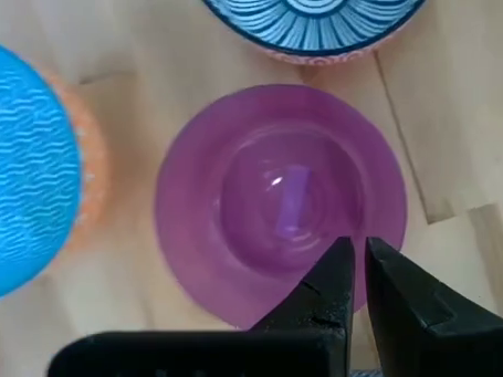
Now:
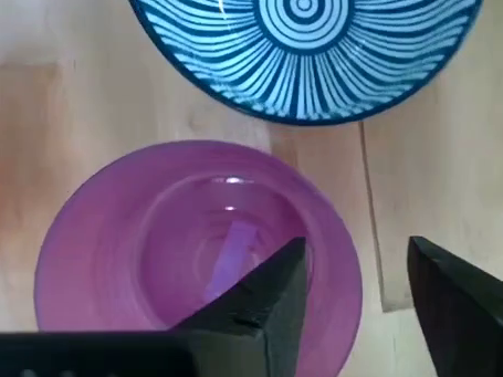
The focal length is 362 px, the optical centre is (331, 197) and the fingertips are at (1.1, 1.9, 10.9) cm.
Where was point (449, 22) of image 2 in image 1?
out of view
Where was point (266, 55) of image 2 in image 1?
[294, 22]
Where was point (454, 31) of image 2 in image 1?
out of view
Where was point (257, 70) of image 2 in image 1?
[289, 33]
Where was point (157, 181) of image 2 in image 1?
[222, 143]
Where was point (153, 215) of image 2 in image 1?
[225, 174]
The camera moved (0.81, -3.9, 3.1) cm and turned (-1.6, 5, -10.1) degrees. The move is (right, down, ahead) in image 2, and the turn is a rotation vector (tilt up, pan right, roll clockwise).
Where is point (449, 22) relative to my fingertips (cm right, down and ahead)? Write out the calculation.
In image 1: out of view, so can't triangulate
Depth by eye ≈ 11.7 cm
Right of the camera = (x - centre x) × depth / focal length = (449 - 331) × 11.7 / 362 = 3.8 cm
Down from the camera = (y - centre y) × depth / focal length = (22 - 197) × 11.7 / 362 = -5.7 cm
Offset = (right, down, depth) - fingertips = (3.8, -5.7, 11.7) - (1.1, 1.9, 10.9) = (2.7, -7.6, 0.8) cm
Would the fingertips close on that exact spot? no
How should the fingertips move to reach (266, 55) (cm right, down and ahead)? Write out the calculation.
In image 1: (294, 22)
Lens distortion: small
With the camera's turn undone = (294, 22) rotated by (1.6, -5, 10.1) degrees = (294, 1)
Disparity in y = 1 - 55 = -54 px
Pixels from centre = 1 - 197 = -196 px
Depth = (focal length × move down - pixels from centre × move ahead) / disparity = (362 × (-3.9) - (-196) × 3.1) / (-54) = (-1411.8 - (-607.6)) / (-54) = -804.2 / (-54) = 14.9 cm
Right of the camera = (x - centre x) × depth / focal length = (266 - 331) × 14.9 / 362 = -2.7 cm
Down from the camera = (y - centre y) × depth / focal length = (55 - 197) × 14.9 / 362 = -5.8 cm
Offset = (right, down, depth) - fingertips = (-2.7, -5.8, 14.9) - (1.1, 1.9, 10.9) = (-3.8, -7.7, 4.0) cm
Would the fingertips close on that exact spot? no
